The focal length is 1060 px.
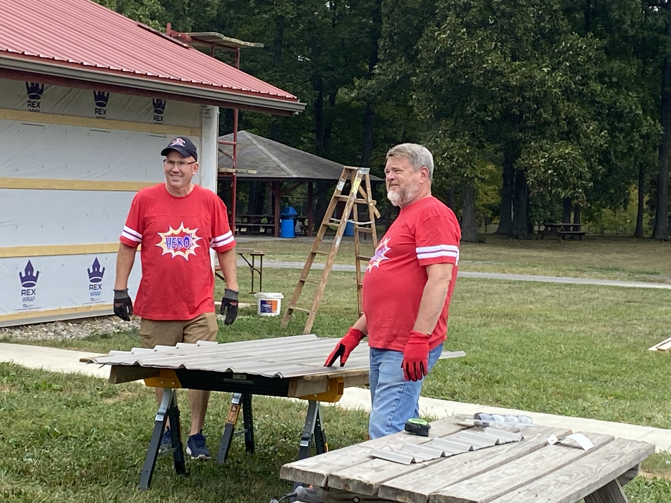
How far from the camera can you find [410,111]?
179ft

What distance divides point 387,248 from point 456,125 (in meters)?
38.3

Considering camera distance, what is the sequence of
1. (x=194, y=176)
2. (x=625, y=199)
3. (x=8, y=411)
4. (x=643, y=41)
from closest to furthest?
(x=8, y=411) < (x=194, y=176) < (x=643, y=41) < (x=625, y=199)

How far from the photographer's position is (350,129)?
56.9 metres

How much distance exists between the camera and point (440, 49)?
4149 centimetres

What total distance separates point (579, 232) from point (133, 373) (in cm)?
4548

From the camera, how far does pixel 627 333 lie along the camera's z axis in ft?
49.4

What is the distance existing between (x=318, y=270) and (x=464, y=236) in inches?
769

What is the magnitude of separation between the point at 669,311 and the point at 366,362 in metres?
13.8

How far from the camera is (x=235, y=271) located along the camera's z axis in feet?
23.4

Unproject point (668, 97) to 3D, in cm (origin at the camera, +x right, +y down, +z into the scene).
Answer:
(1595, -736, 5053)

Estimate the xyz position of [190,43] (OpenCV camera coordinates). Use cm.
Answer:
(-286, -410, 2112)

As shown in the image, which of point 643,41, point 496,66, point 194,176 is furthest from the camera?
point 643,41

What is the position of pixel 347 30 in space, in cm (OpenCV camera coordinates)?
(60, -1085, 5238)

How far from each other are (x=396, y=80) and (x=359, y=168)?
32319mm

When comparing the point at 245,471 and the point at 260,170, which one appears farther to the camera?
the point at 260,170

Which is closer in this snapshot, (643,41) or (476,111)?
(476,111)

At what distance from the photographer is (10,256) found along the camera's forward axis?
12.8 m

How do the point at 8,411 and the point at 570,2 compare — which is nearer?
the point at 8,411

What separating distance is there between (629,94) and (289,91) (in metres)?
15.4

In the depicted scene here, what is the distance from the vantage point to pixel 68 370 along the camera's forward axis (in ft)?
32.3

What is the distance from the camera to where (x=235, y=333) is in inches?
515

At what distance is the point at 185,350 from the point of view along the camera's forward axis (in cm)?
629
